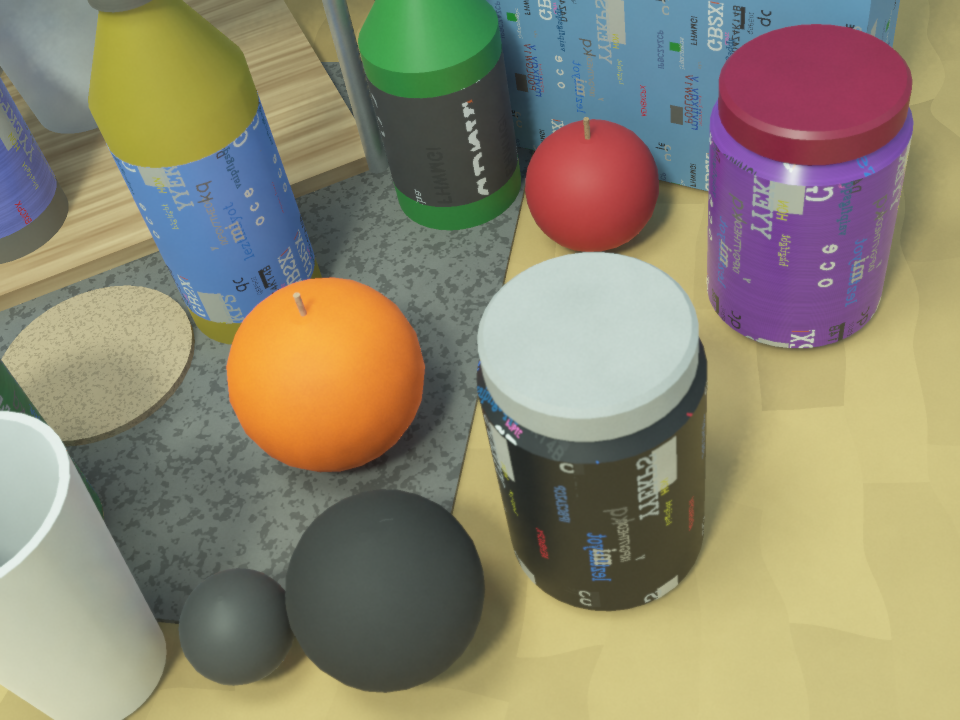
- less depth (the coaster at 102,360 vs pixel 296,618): pixel 296,618
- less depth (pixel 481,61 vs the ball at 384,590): the ball at 384,590
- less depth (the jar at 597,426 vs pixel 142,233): the jar at 597,426
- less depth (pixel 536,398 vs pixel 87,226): pixel 536,398
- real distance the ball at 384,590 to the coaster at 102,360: 226 millimetres
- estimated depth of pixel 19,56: 572 millimetres
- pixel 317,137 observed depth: 584 millimetres
